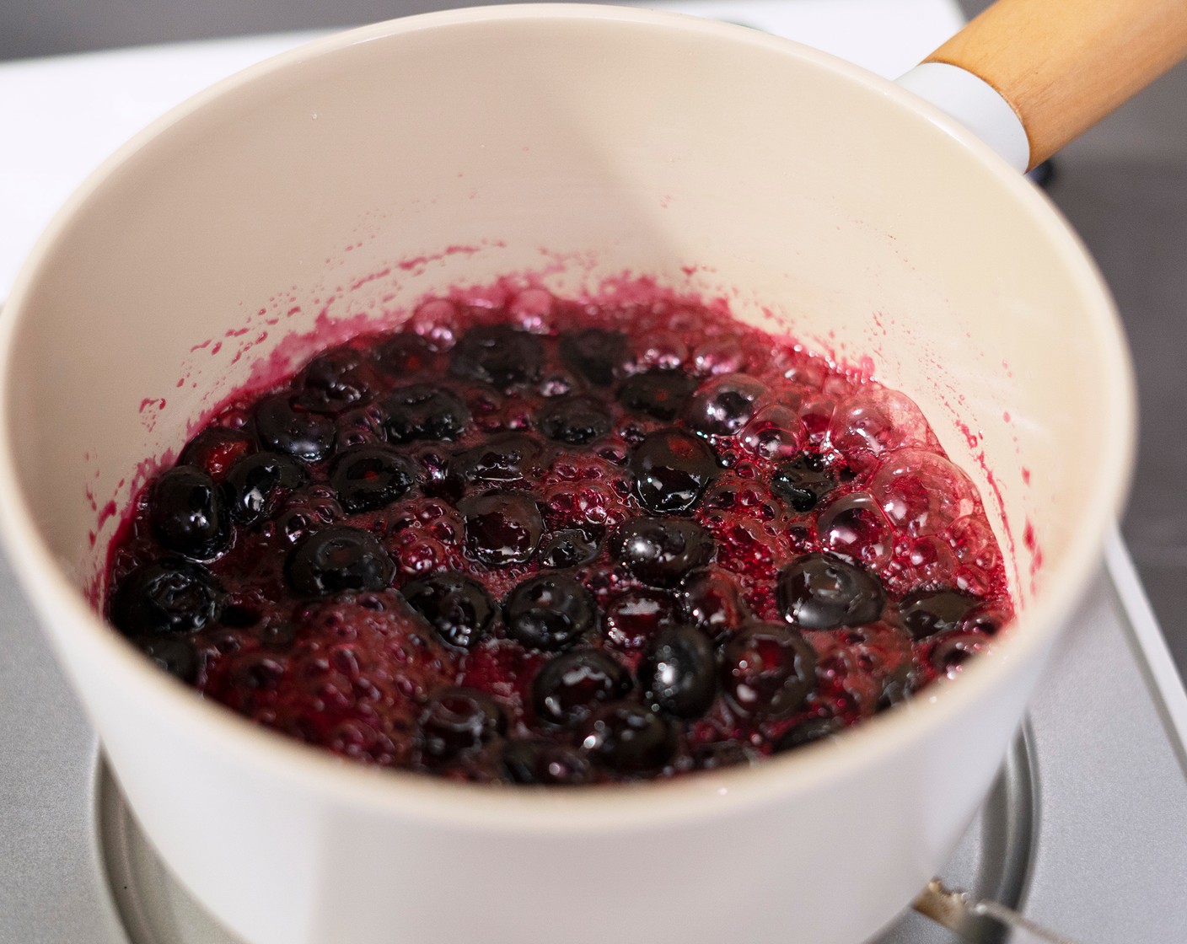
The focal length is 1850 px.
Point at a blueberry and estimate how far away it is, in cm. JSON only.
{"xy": [166, 598], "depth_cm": 28.0}
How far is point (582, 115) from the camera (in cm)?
30.8
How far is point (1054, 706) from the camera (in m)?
0.32
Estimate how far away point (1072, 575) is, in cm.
21.8
